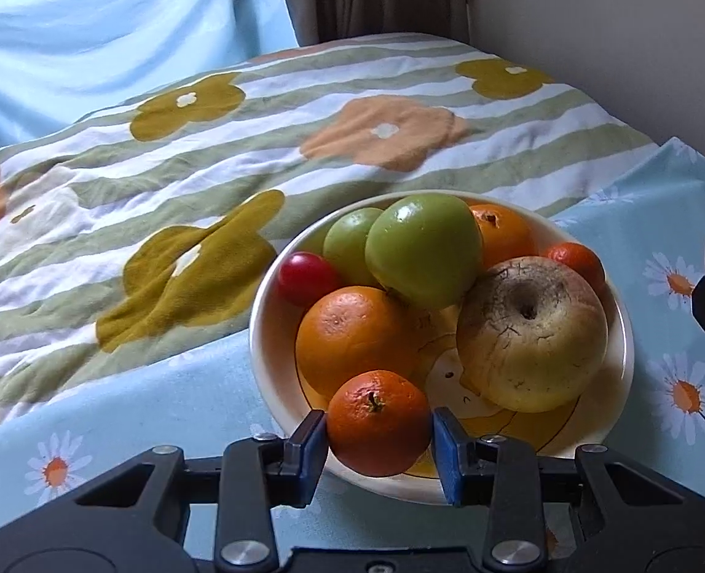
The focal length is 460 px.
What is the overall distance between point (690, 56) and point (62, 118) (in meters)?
1.692

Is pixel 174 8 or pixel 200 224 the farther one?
pixel 174 8

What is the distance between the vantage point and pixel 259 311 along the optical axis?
0.781ft

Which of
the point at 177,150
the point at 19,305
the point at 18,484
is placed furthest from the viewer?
the point at 177,150

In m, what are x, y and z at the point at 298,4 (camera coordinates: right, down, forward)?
(-0.177, -0.866, 1.211)

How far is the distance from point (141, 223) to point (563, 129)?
735 millimetres

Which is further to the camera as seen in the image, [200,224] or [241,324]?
[200,224]

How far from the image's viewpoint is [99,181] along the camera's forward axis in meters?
0.765

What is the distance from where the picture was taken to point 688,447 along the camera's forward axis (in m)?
0.194

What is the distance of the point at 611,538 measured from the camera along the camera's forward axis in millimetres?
56

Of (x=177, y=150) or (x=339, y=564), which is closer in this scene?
(x=339, y=564)

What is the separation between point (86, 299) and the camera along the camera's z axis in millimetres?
580

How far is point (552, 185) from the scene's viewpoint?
633 millimetres

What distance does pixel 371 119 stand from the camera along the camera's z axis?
808 millimetres

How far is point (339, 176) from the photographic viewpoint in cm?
66.4

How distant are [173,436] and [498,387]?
0.172 m

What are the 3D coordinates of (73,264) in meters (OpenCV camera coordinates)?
(-0.445, -0.041, 0.634)

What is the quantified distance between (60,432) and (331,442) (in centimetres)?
20.4

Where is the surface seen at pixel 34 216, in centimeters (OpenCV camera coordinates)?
(-61.6, -14.6, 72.6)

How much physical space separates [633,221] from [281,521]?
0.335 meters

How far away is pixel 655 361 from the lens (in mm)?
234

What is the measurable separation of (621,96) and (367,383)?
1.103 metres

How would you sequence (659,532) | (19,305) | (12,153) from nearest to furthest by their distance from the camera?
(659,532) < (19,305) < (12,153)
